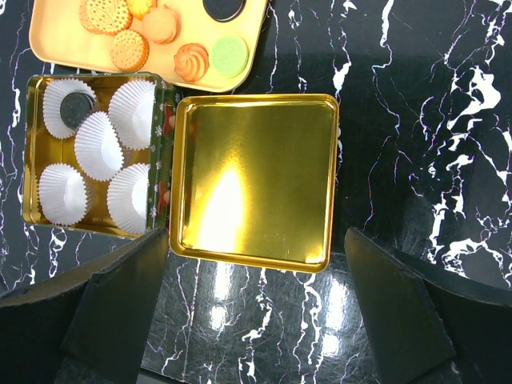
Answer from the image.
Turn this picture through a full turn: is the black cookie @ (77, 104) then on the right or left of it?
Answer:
Left
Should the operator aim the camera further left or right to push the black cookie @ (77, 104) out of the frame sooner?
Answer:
Right
